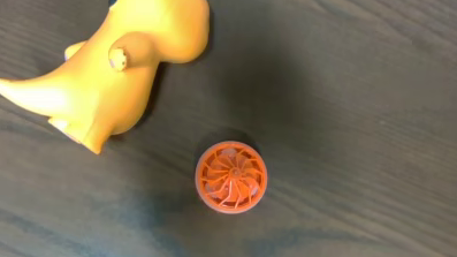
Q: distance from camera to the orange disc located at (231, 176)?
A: Roughly 0.261 m.
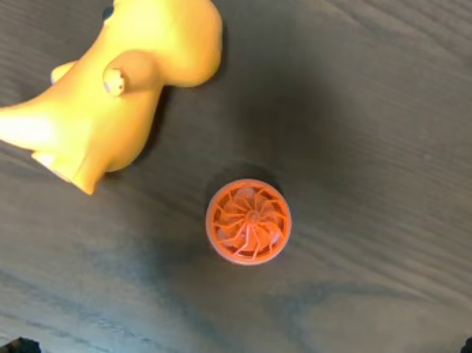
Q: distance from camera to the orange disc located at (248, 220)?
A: Roughly 0.260 m.
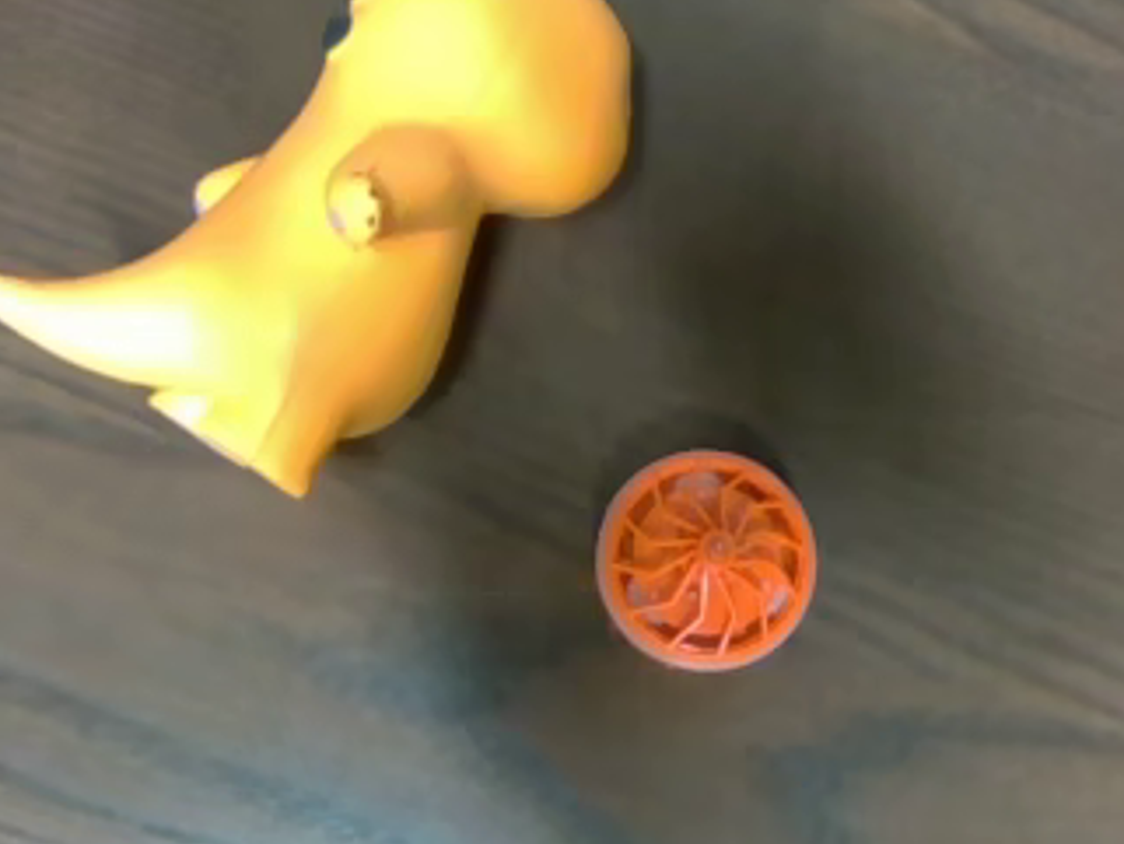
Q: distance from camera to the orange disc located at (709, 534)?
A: Roughly 0.262 m.
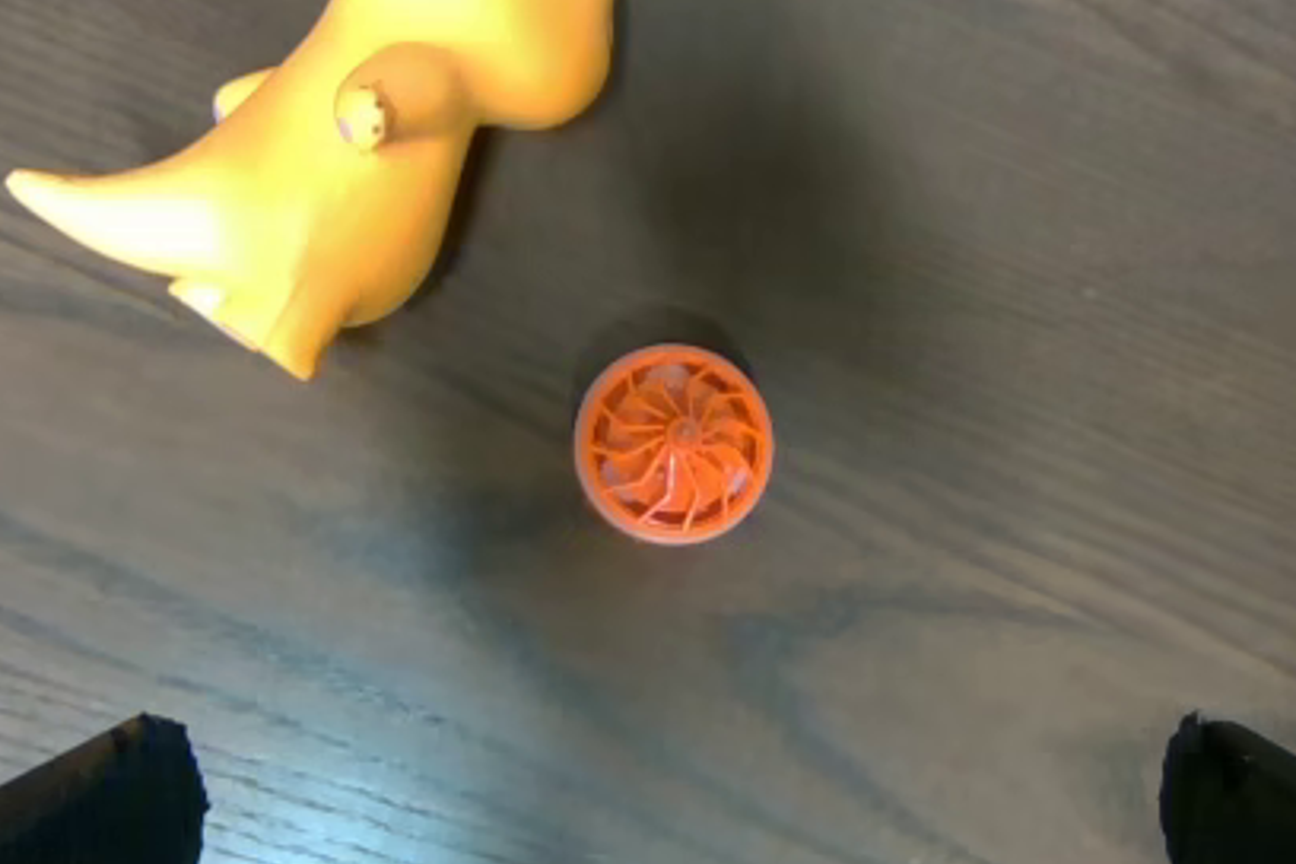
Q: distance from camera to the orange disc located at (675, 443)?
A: Roughly 0.259 m.
